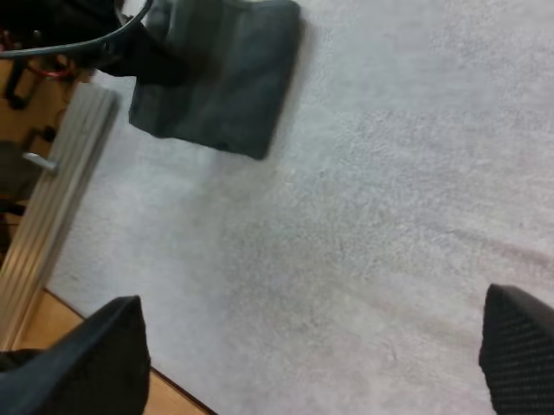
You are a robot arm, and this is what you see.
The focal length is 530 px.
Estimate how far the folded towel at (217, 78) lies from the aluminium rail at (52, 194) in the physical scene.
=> About 0.297 m, straight-line.
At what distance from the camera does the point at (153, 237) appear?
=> About 0.565 m.
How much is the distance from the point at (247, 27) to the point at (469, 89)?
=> Around 0.224 m.
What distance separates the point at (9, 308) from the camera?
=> The depth is 0.663 m.
